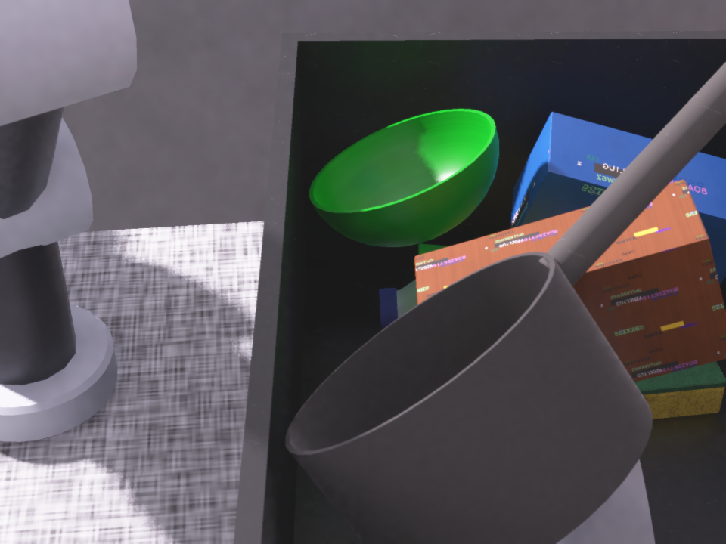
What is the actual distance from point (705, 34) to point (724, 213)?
5.80 inches

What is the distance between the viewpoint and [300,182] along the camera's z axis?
0.988 meters

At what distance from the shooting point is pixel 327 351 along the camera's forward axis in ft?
3.296

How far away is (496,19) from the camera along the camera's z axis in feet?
4.597

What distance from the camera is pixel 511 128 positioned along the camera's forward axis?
1005mm

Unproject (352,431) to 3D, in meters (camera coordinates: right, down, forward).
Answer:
(-0.006, 0.091, 0.724)

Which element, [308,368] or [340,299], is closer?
[308,368]

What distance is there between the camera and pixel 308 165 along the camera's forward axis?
3.363 feet

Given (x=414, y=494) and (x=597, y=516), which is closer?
(x=414, y=494)

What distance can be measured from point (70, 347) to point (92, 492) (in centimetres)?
11.6

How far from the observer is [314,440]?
697mm

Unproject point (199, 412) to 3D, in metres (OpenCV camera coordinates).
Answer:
(-0.123, 0.106, 0.955)

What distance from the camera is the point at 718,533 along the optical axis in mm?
857

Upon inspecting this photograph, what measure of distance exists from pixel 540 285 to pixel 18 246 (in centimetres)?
36.4

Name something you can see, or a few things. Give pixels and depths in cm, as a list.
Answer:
- bowl (407,173): 95.3 cm

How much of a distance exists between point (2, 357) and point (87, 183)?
0.503 feet

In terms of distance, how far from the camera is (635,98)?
38.95 inches

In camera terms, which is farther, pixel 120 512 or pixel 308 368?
pixel 308 368
